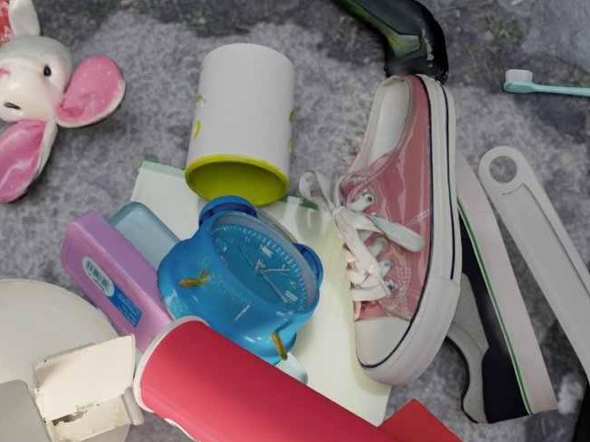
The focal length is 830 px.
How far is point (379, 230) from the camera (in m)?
0.578
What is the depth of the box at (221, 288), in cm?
64.6
